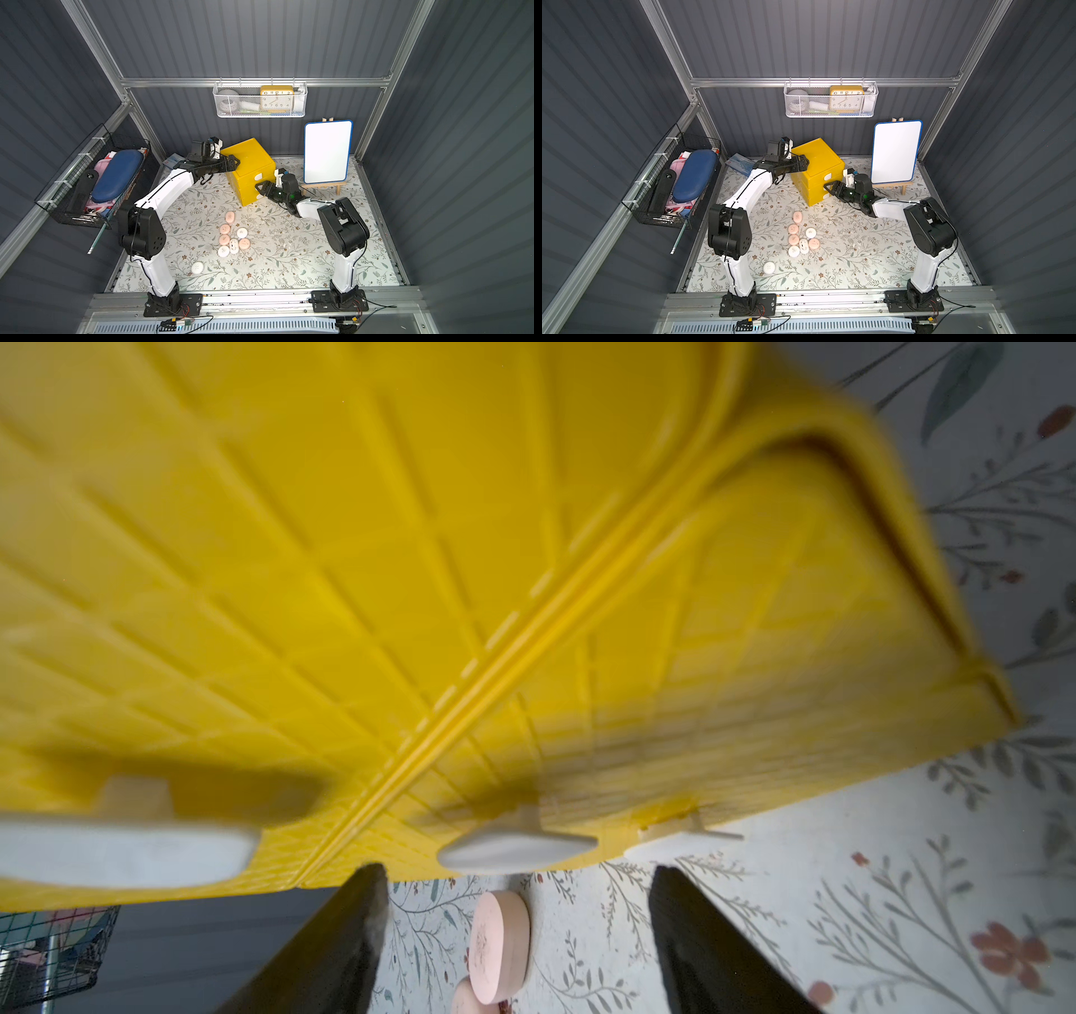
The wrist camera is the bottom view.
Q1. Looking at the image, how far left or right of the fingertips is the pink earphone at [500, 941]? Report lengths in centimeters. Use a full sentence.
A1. The lateral offset of the pink earphone at [500, 941] from the gripper fingertips is 1.3 centimeters to the left.

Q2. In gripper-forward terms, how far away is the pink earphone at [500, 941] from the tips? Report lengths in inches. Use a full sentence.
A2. The remaining forward travel before the fingers are even with the pink earphone at [500, 941] is 3.1 inches.

